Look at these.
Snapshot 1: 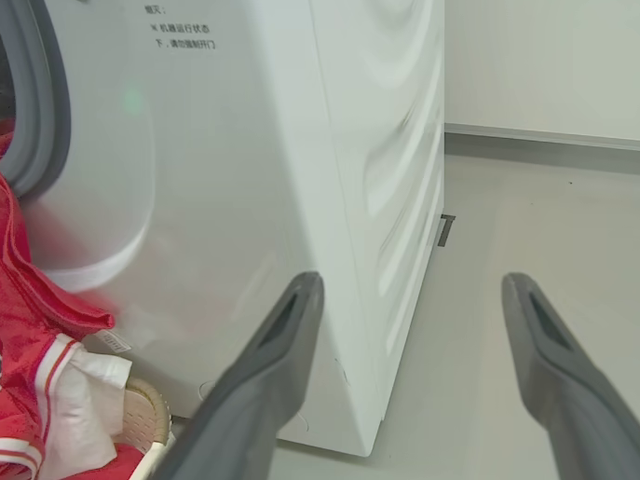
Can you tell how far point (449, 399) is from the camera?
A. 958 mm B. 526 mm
B. 526 mm
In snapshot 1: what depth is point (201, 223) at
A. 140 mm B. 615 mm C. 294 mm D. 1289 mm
C. 294 mm
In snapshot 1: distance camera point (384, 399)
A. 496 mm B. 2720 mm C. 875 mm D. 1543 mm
A. 496 mm
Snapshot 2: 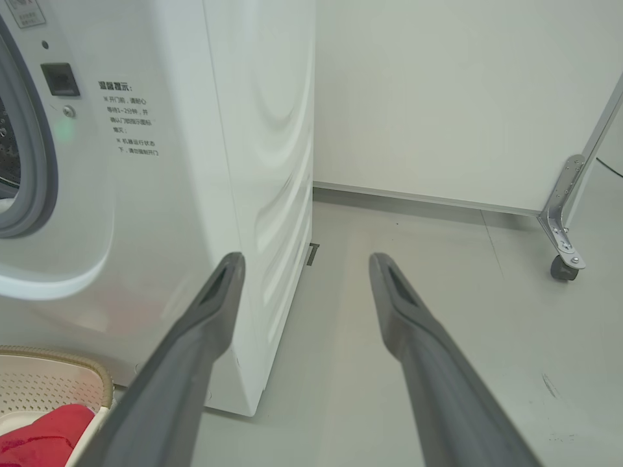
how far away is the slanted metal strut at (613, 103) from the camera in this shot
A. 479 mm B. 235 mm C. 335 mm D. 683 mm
D. 683 mm
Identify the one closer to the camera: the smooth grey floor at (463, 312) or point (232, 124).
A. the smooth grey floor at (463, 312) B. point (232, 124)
B. point (232, 124)
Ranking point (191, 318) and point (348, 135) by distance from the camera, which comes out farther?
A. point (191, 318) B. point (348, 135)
B. point (348, 135)
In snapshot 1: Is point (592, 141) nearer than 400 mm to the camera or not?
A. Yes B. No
B. No
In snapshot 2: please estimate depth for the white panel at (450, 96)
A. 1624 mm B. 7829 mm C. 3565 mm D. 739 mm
D. 739 mm
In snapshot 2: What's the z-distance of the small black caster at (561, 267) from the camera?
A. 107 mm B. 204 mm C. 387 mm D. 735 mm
D. 735 mm
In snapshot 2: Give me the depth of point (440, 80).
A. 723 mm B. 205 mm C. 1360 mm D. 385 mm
A. 723 mm
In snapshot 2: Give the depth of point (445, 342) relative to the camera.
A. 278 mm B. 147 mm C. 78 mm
C. 78 mm
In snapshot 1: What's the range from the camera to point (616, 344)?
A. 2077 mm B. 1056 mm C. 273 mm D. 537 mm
D. 537 mm
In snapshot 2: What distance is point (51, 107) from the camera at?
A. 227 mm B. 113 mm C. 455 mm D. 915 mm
A. 227 mm
